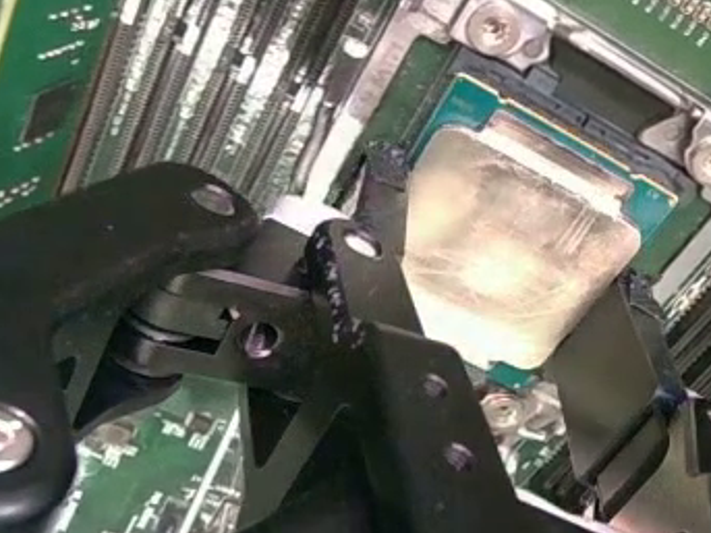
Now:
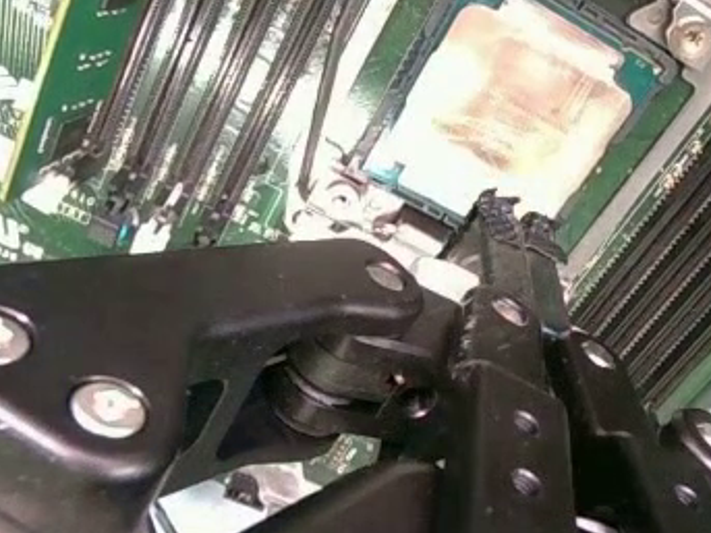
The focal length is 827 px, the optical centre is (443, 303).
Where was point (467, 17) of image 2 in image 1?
[444, 140]
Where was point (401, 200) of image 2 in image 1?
hidden
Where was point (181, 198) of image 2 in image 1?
hidden
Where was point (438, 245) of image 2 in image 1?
hidden
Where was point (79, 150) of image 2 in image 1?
hidden
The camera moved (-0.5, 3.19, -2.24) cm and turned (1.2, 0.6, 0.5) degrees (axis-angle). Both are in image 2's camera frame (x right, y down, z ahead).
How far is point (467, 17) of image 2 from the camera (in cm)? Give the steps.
Same point in image 1: (444, 140)
Lens distortion: small
Corrected for the turn = (444, 140) rotated by (-1.2, -0.6, -0.5) degrees = (434, 158)
Disparity in y = 158 - 17 = 141 px
Pixels from centre = 158 - 303 = -145 px
Depth = (focal length * move down - pixels from centre * move ahead) / disparity = (827 * 3.19 - (-145) * (-2.24)) / 141 = (2638.13 - 324.8) / 141 = 2313.33 / 141 = 16.4 cm
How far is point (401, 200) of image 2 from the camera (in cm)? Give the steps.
Same point in image 1: hidden, so can't triangulate
Depth ≈ 19.3 cm
